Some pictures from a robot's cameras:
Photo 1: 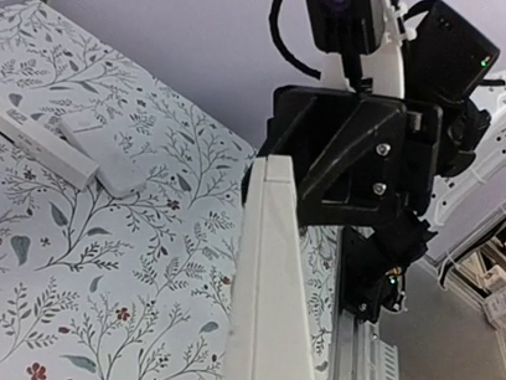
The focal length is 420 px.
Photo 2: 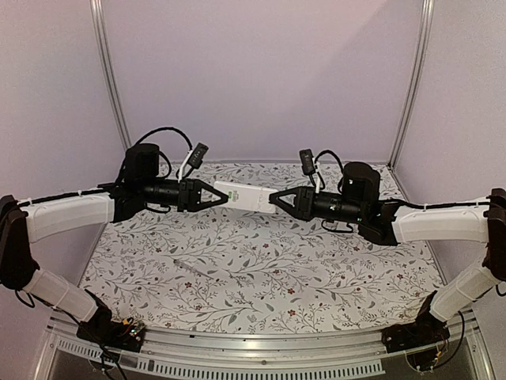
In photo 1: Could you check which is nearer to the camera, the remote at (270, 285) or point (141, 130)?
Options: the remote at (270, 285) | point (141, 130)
the remote at (270, 285)
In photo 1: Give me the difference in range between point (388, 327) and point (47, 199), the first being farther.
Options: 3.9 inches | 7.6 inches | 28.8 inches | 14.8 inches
7.6 inches
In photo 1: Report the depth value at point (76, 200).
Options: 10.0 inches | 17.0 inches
17.0 inches
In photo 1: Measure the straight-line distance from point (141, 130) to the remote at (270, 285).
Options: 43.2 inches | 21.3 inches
21.3 inches
